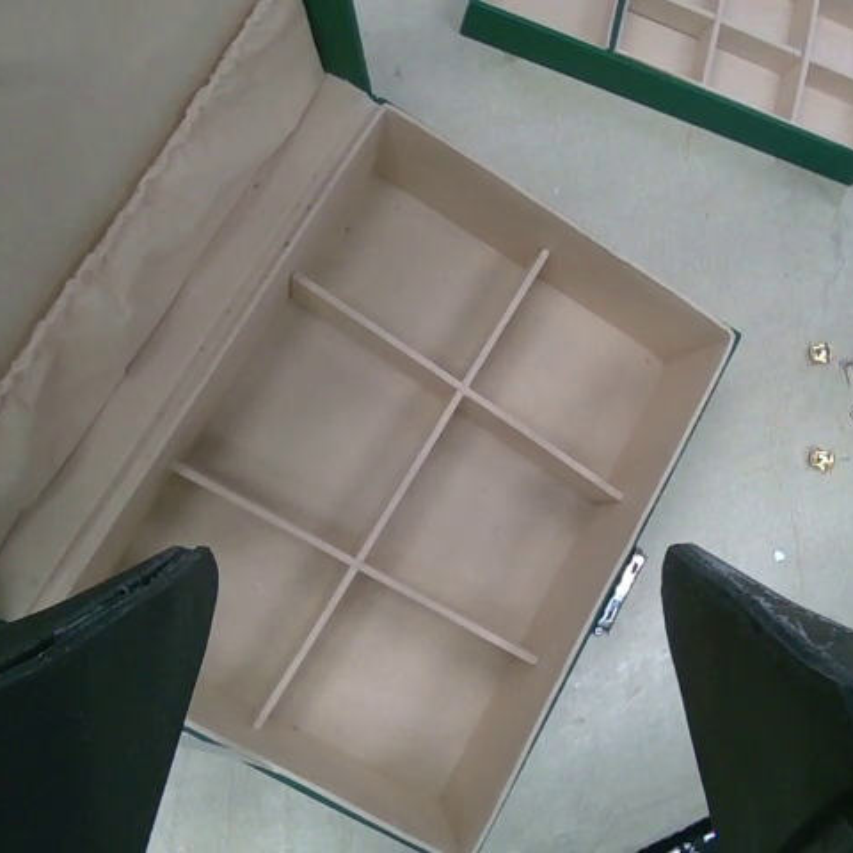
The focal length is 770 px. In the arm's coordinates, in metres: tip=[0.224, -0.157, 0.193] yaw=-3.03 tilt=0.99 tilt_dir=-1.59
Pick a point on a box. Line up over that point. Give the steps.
Box: pixel (770, 70)
Going straight down, the gripper lands at: (371, 553)
Gap right in the picture ≈ 0.196 m
Gap up in the picture ≈ 0.245 m
Picture right, in the arm's axes = (cos(yaw), sin(yaw)) = (cos(-3.03), sin(-3.03)) = (-0.994, -0.111)
Picture up, in the arm's axes = (-sin(yaw), cos(yaw)) = (0.111, -0.994)
Move = gap right × picture right + gap up × picture up = 0.196 × (-0.994, -0.111) + 0.245 × (0.111, -0.994) = (-0.168, -0.265) m
New position = tip + move = (0.224, -0.157) + (-0.168, -0.265) = (0.056, -0.422) m
Distance to move = √((-0.168)² + (-0.265)²) = 0.314 m
Lined up before the move (within 0.02 m)? 0.314 ≥ 0.02, so no
